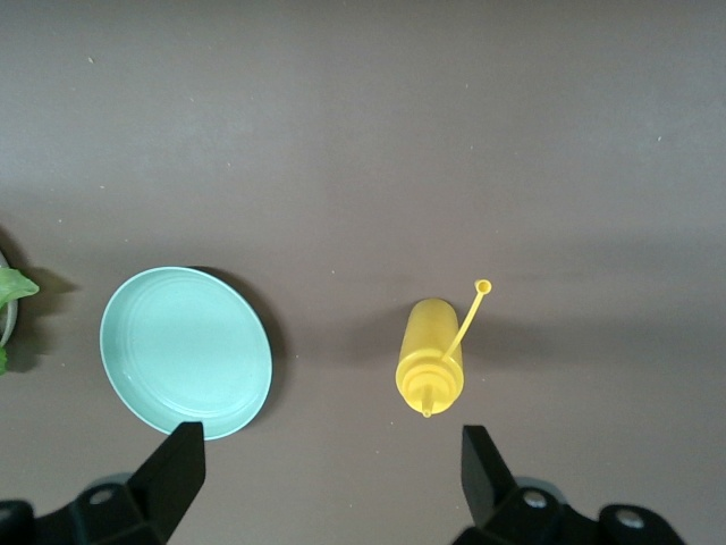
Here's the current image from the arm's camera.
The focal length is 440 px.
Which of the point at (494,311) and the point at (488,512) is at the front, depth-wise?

the point at (488,512)

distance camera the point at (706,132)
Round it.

around 0.37 meters

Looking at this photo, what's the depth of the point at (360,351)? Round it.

around 0.46 meters

